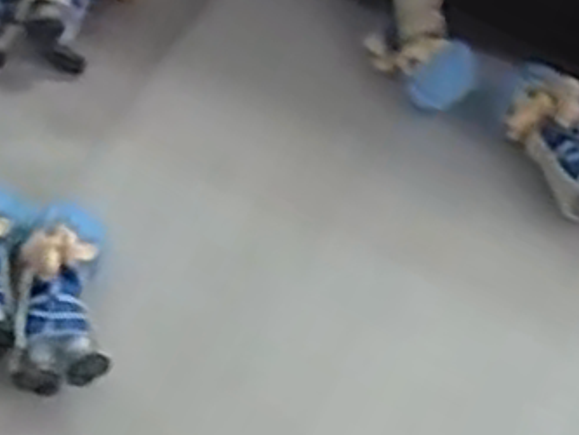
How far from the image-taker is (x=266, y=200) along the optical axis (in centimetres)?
41.8

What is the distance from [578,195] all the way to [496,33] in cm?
12.5

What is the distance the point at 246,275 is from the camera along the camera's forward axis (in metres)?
0.401

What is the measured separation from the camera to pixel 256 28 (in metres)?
0.470

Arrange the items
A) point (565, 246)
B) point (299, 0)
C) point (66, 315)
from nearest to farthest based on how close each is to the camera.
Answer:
point (66, 315), point (565, 246), point (299, 0)

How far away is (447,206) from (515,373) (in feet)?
0.218

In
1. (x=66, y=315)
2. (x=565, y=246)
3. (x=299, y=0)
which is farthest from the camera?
(x=299, y=0)

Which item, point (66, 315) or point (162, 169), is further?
point (162, 169)

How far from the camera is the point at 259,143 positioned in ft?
1.420

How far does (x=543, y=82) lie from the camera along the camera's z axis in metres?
0.421

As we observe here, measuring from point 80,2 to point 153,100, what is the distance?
4.8 centimetres

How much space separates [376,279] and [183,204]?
2.78 inches

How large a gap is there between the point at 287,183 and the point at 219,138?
0.099 ft

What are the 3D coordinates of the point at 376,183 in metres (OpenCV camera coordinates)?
(0.031, -0.012, 0.426)

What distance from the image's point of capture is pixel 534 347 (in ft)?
1.291

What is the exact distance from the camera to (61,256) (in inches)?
14.67

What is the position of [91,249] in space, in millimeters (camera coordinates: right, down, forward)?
(-62, 10, 382)

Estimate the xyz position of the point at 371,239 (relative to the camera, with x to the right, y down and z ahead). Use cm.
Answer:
(2.8, 0.7, 41.3)

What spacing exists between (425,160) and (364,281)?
0.185ft

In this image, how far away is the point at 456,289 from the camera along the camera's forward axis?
0.404 m

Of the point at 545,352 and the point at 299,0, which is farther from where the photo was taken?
the point at 299,0

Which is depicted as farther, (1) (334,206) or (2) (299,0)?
(2) (299,0)

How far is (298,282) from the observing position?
1.318 feet
